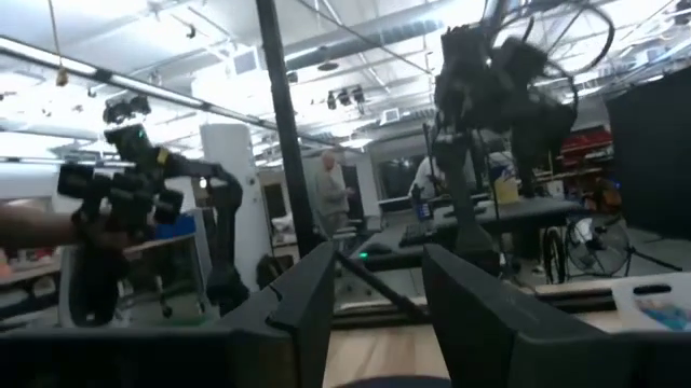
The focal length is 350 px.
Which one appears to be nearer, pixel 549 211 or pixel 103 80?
pixel 549 211

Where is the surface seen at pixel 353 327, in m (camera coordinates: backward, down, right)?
(-0.802, 0.298, 0.016)

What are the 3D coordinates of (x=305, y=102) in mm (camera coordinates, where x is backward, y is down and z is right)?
(-5162, -1399, -614)

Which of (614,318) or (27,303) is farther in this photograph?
(27,303)

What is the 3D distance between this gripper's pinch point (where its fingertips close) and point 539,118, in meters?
0.387

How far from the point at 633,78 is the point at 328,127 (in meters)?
4.199

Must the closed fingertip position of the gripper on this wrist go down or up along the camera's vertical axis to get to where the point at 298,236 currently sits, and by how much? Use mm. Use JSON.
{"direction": "down", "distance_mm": 71}

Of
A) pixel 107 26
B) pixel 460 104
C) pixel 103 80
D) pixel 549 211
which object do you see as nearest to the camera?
pixel 460 104

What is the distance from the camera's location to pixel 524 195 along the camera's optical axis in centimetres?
154.1

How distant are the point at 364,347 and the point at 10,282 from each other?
3.876m

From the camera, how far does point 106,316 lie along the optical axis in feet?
7.166

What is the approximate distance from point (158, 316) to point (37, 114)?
2.982 metres

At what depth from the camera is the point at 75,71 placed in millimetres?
3562

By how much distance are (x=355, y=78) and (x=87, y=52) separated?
10.574ft

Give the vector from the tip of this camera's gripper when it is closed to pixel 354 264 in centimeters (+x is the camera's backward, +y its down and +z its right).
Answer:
(-67.1, 13.1, 0.7)

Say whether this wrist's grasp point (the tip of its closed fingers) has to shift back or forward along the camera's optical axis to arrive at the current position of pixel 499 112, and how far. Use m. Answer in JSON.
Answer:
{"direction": "forward", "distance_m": 0.302}

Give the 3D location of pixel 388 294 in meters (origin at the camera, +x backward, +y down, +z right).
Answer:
(-0.760, 0.212, 0.090)

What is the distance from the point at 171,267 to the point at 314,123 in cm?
274.4

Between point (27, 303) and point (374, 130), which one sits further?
point (374, 130)

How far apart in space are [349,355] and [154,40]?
436.5 centimetres

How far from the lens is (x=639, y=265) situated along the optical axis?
2.975 meters

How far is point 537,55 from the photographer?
0.432 metres

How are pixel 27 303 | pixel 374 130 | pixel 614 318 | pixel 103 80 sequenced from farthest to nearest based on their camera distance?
1. pixel 374 130
2. pixel 103 80
3. pixel 27 303
4. pixel 614 318

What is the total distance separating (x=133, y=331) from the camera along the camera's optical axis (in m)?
0.035

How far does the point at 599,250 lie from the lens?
3110mm

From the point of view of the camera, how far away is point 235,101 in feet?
15.762

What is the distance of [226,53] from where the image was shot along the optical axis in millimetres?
4372
